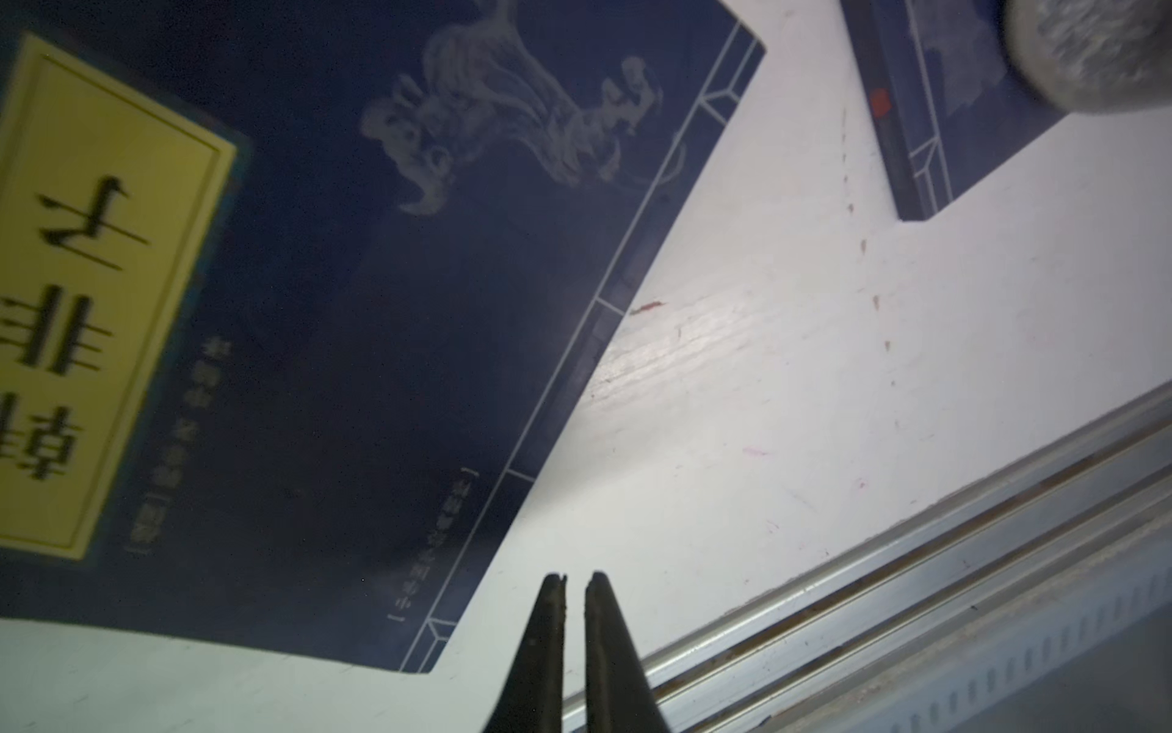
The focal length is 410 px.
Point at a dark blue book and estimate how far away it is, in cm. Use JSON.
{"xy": [958, 113], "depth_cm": 11.2}
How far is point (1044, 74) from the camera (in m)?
0.109
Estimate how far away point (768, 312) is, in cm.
12.3
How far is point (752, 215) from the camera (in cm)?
11.4
